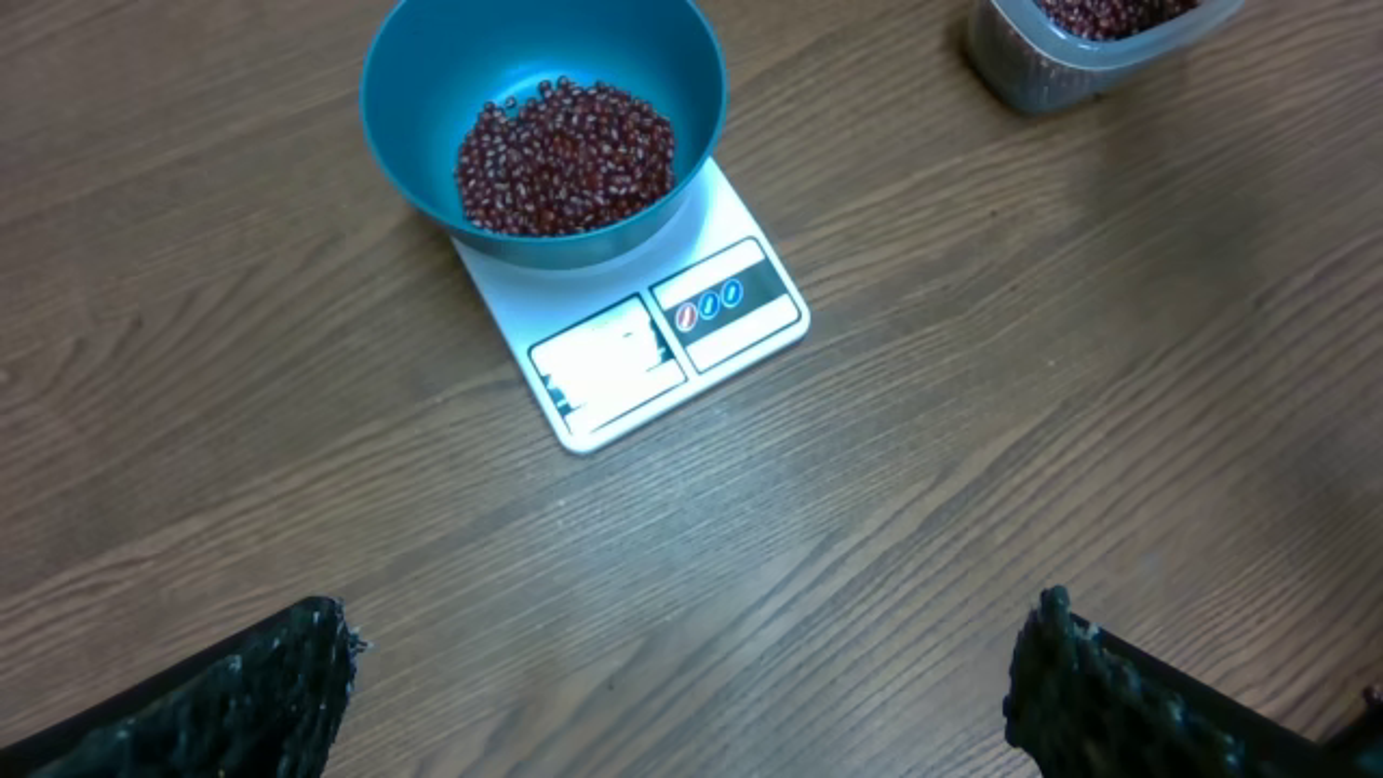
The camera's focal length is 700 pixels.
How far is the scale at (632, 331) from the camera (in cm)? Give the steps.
Physical size ≈ 15.1 cm
Opposite edges: (513, 352), (756, 224)
Apparent size = √((756 − 513)² + (352 − 224)²) = 275 px
Distance = focal length × physical size / apparent size = 700 × 15.1 / 275 = 38.4 cm
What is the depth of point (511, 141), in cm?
37.6
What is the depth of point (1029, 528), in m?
0.372
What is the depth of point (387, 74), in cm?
32.6
